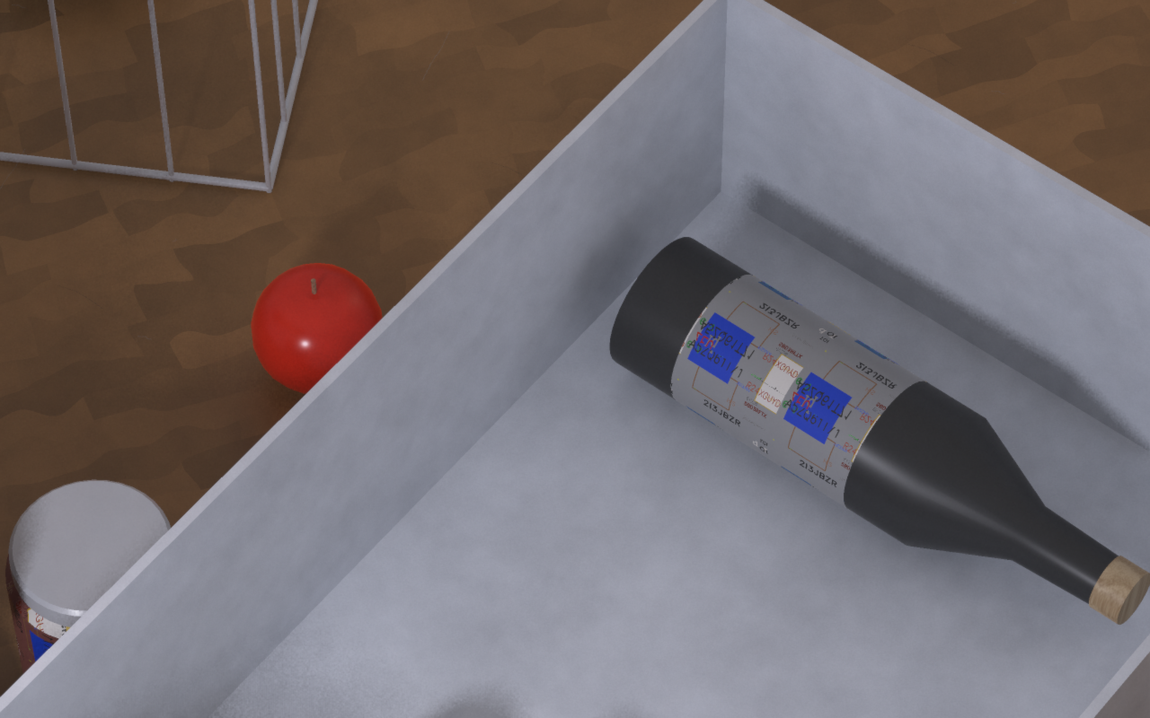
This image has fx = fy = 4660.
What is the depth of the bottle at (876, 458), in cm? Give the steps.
True size ≈ 7.5 cm
Opposite edges: (847, 507), (924, 381)
Apparent size = √((924 - 847)² + (507 - 381)²) = 148 px
Depth = focal length · true size / apparent size = 4660 · 7.5 / 148 = 236.1 cm
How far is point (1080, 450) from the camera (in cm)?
241.2
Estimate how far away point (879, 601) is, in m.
2.358
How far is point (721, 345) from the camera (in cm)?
236.7
